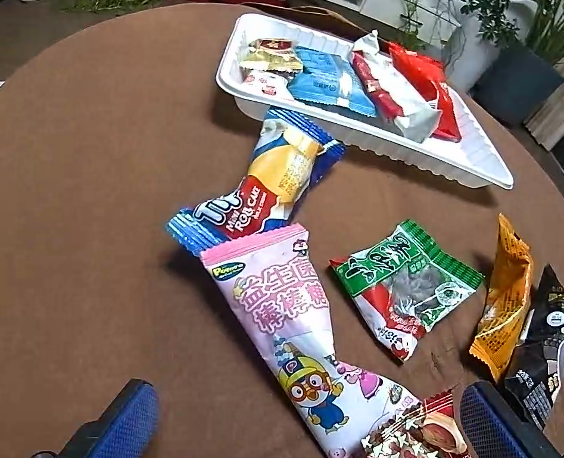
Please tell me the depth of the green packet near column 404, row 288 as seen from the camera. Give it in m.
Answer:
Roughly 0.211 m
How far is it from the point at column 279, row 250 over to the green packet near column 404, row 288 (m)?
Answer:
Roughly 0.086 m
Distance of the round brown table near column 52, row 267 from the lens (m)?
Answer:
Roughly 0.168 m
How far away does the blue pack near column 326, row 86 sit from the point where this was shot (m)?
Answer:
Roughly 0.334 m
Now find how far the blue pack near column 326, row 86 is from the red pack near column 430, row 77. Give it in m.
Answer:
Roughly 0.141 m
Please tell me the depth of the black packet near column 544, row 345 as seen from the camera. Give it in m.
Answer:
Roughly 0.201 m
How far would I have to move to get from the blue roll cake packet near column 261, row 184 to the pink lollipop packet near column 287, row 339 in a straight line (m)?
Answer:
Roughly 0.086 m
In this photo, does the point at column 52, row 66 lie less than 0.17 m from the point the shot was taken from?
Answer:
No
